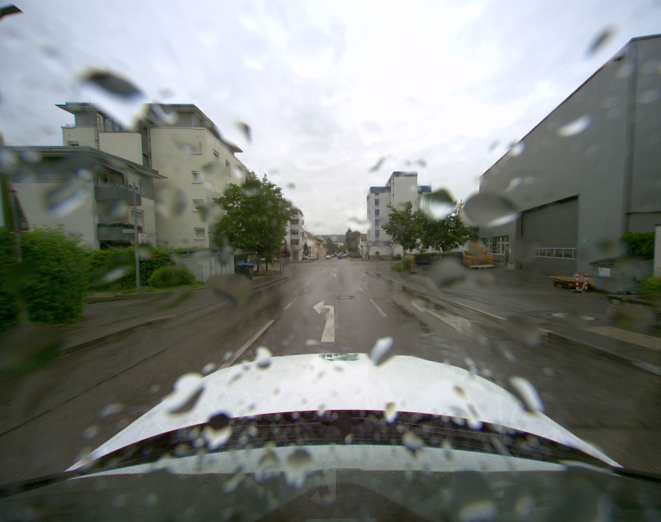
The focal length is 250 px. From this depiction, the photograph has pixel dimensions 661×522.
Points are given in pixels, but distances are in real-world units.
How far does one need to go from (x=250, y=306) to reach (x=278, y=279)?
1194 centimetres

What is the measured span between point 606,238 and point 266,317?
53.9ft

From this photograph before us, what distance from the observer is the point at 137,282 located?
14.4 m

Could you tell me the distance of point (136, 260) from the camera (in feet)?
41.1

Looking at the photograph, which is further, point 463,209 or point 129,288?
point 463,209

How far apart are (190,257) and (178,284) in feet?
10.5

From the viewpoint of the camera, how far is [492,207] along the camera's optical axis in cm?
2815

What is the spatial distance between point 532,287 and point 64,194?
93.2 feet

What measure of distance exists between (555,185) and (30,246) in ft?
79.3

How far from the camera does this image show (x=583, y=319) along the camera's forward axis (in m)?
5.64

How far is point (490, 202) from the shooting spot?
2891 centimetres

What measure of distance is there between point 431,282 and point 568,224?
9.64m

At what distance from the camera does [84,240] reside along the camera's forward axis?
7.32m

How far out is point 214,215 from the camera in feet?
80.7

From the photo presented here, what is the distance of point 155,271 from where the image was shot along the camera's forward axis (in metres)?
13.5

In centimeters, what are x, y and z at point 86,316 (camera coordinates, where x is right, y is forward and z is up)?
(-686, 683, -155)

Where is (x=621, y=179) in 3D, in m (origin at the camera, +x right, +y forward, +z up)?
(13.06, 11.30, 3.59)

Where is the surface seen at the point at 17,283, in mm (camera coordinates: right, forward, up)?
(-6194, 4824, -460)

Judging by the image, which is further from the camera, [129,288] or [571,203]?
[571,203]

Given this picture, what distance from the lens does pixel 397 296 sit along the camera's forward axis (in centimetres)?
1044

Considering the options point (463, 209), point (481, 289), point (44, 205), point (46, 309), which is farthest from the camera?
point (463, 209)

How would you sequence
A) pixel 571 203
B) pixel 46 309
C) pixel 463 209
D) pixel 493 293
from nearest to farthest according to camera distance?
pixel 46 309 → pixel 493 293 → pixel 571 203 → pixel 463 209

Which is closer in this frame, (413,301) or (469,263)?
(413,301)
